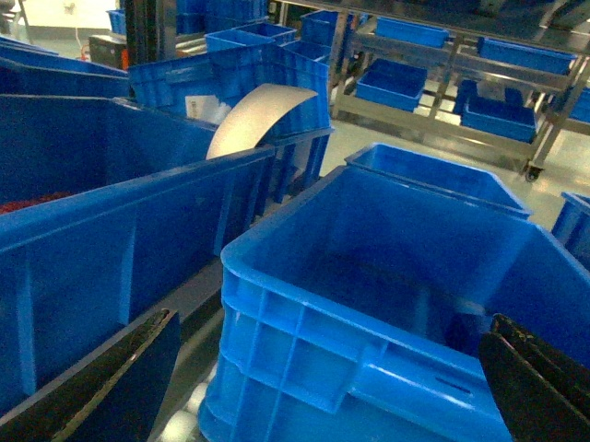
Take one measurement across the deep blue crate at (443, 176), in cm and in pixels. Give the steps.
Actual size ≈ 33.3 cm
Edges: (358, 152), (517, 198)
Apparent size = √((517 − 358)² + (198 − 152)²) = 166 px
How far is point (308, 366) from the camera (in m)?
0.250
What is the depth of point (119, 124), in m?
0.715
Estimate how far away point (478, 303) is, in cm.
60.6
